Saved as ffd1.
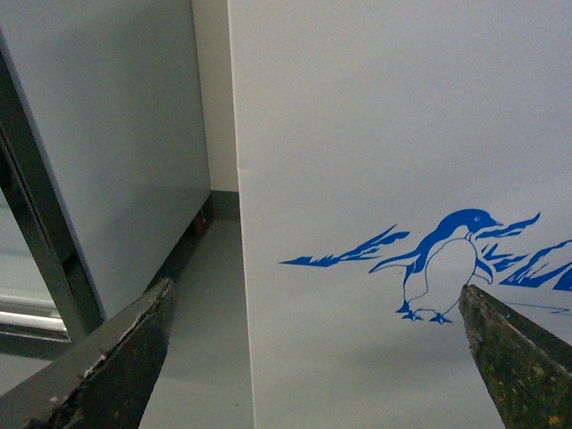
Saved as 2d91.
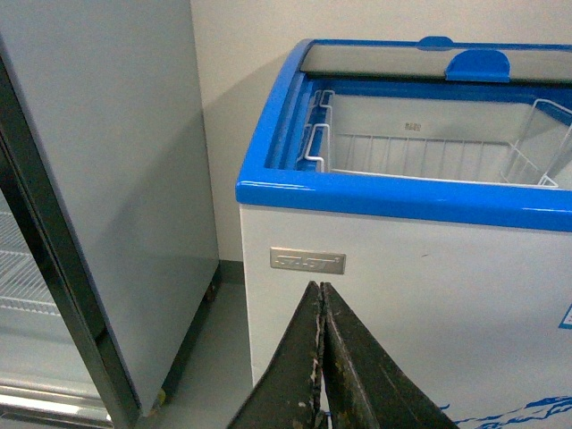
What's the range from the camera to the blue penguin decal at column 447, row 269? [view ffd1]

approx. 12.0 inches

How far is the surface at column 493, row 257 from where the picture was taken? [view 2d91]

approx. 12.2 inches

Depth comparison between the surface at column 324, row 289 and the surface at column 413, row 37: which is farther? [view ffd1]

the surface at column 324, row 289

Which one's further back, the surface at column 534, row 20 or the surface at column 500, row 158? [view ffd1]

the surface at column 500, row 158

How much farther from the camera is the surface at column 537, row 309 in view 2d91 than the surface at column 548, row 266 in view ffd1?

1.9 inches

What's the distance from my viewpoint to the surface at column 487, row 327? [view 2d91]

approx. 13.9 inches

